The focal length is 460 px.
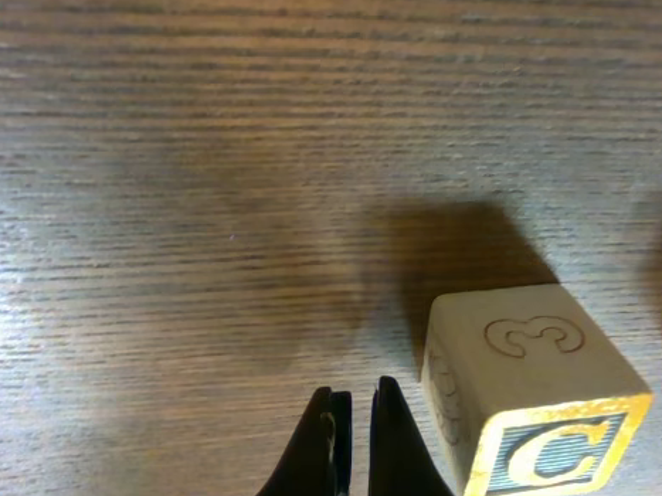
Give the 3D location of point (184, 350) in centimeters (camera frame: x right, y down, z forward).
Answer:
(-3.1, 2.2, 9.8)

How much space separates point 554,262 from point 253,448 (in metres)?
0.086

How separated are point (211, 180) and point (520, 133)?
5.4 cm

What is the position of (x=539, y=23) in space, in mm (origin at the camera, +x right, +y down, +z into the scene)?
(32, -35, 69)

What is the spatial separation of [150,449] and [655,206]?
128mm

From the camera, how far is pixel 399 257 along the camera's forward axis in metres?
0.091

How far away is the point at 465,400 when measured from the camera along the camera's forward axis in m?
0.081

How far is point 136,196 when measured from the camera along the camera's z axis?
0.258 feet

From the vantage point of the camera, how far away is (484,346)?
0.084 metres

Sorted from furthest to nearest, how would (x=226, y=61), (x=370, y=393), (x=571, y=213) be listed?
(x=370, y=393) → (x=571, y=213) → (x=226, y=61)

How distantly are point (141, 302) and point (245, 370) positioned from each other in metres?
0.028

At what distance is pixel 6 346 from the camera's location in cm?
9.3

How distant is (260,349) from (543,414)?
0.057 meters

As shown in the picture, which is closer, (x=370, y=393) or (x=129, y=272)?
(x=129, y=272)

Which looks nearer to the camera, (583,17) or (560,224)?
(583,17)

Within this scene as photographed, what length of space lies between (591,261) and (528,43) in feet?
0.163

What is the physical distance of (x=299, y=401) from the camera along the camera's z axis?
0.365 ft

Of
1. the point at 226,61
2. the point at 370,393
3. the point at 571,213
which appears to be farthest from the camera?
the point at 370,393

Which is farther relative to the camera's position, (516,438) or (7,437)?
(7,437)

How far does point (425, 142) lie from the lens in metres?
0.078

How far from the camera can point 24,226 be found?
0.260 feet

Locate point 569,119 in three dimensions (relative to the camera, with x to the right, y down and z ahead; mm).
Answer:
(41, -22, 78)

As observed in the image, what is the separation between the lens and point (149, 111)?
2.79 inches
